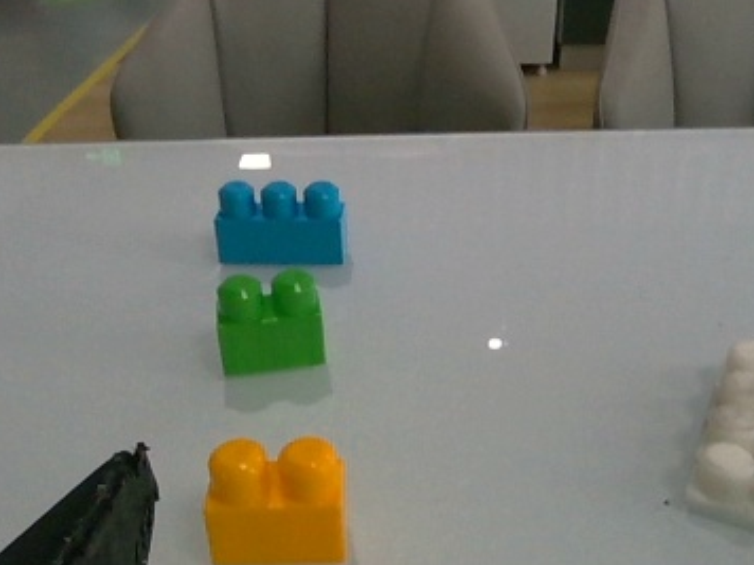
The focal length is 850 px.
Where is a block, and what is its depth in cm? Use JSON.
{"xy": [272, 511], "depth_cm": 37.9}
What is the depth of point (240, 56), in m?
1.036
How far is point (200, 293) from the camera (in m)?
0.616
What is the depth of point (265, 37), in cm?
103.4
